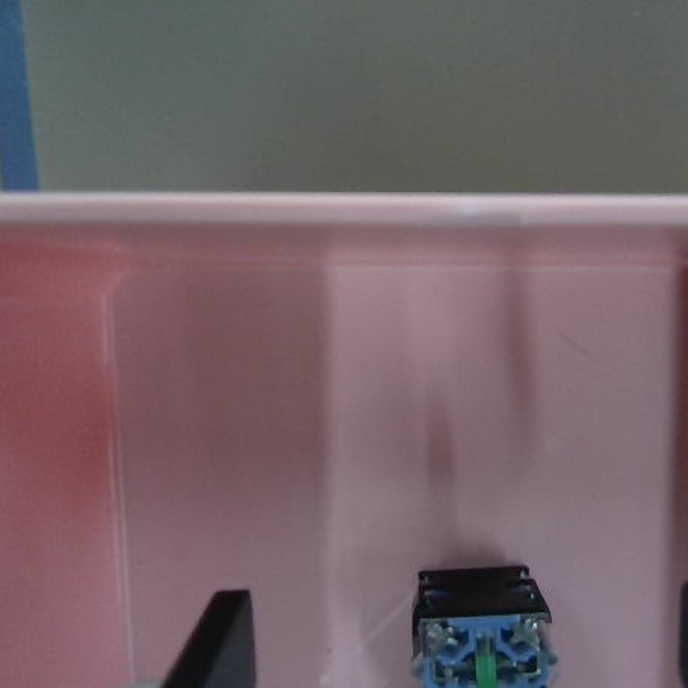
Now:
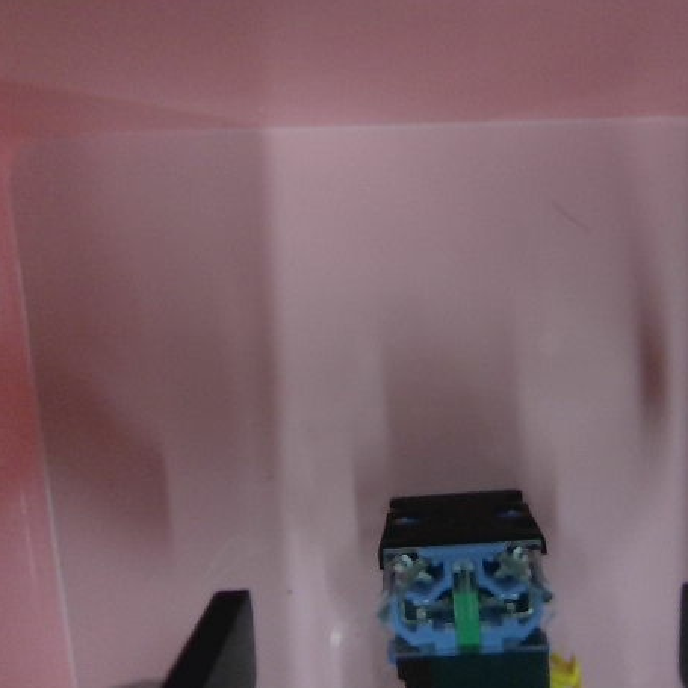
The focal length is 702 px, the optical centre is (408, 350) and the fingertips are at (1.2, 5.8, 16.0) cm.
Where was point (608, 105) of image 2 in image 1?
[604, 262]
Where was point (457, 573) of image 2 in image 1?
[479, 639]
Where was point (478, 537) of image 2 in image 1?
[497, 609]
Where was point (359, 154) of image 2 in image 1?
[403, 288]
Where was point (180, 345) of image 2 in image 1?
[247, 433]
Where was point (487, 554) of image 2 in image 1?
[504, 623]
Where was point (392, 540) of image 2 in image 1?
[426, 610]
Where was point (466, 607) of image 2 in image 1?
[486, 667]
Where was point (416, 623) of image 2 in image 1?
[444, 681]
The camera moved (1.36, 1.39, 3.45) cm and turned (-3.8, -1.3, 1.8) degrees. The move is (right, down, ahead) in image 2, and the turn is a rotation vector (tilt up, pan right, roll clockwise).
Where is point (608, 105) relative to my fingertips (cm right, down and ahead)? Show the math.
Same point in image 1: (604, 262)
Lens distortion: small
Corrected for the turn = (604, 262) rotated by (3.8, 1.3, -1.8) degrees = (620, 207)
Shift in y = 207 − 105 = 102 px
Pixels from centre = 207 − 350 = -143 px
Depth = (focal length × move down − pixels from centre × move ahead) / shift = (702 × 1.39 − (-143) × 3.45) / 102 = (975.78 − (-493.35)) / 102 = 1469.13 / 102 = 14.4 cm
Right of the camera = (x − centre x) × depth / focal length = (608 − 408) × 14.4 / 702 = 4.1 cm
Down from the camera = (y − centre y) × depth / focal length = (105 − 350) × 14.4 / 702 = -5.0 cm
Offset = (right, down, depth) − fingertips = (4.1, -5.0, 14.4) − (1.2, 5.8, 16.0) = (2.9, -10.8, -1.6) cm
Between the fingers? no
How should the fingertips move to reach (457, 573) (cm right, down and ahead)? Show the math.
Same point in image 1: (479, 639)
Lens distortion: small
Corrected for the turn = (479, 639) rotated by (3.8, 1.3, -1.8) degrees = (501, 584)
Shift in x = 501 − 457 = 44 px
Pixels from centre = 501 − 408 = 93 px
Depth = (focal length × move right − pixels from centre × move ahead) / shift = (702 × 1.36 − 93 × 3.45) / 44 = (954.72 − 320.85) / 44 = 633.87 / 44 = 14.4 cm
Right of the camera = (x − centre x) × depth / focal length = (457 − 408) × 14.4 / 702 = 1.0 cm
Down from the camera = (y − centre y) × depth / focal length = (573 − 350) × 14.4 / 702 = 4.6 cm
Offset = (right, down, depth) − fingertips = (1.0, 4.6, 14.4) − (1.2, 5.8, 16.0) = (-0.2, -1.2, -1.6) cm
Between the fingers? maybe
